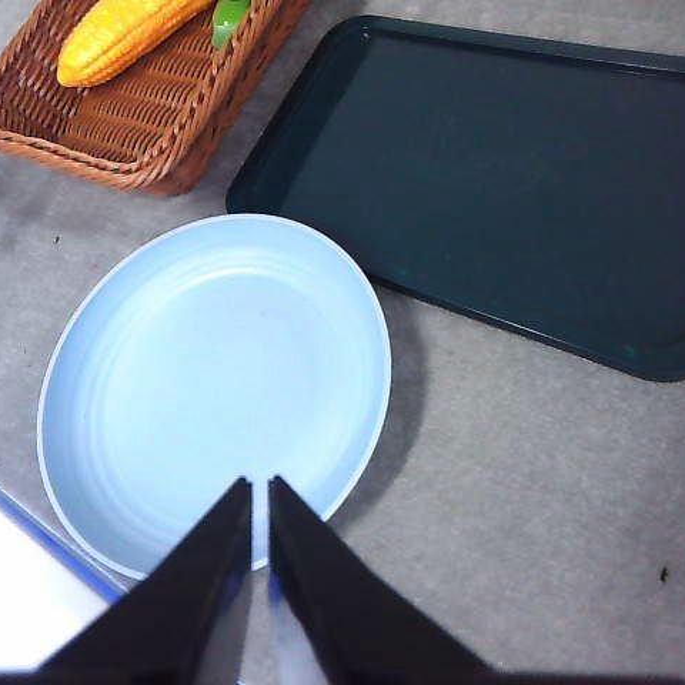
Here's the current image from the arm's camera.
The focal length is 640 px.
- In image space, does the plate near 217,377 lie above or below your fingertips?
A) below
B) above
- B
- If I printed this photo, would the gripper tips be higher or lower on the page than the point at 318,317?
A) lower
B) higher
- A
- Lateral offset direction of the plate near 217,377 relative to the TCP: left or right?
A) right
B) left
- B
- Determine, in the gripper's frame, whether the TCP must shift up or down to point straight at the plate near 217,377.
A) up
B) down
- B
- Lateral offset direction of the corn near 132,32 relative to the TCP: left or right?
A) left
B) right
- A
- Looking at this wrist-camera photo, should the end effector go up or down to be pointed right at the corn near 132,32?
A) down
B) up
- B
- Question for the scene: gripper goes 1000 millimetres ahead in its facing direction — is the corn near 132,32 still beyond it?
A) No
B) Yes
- A
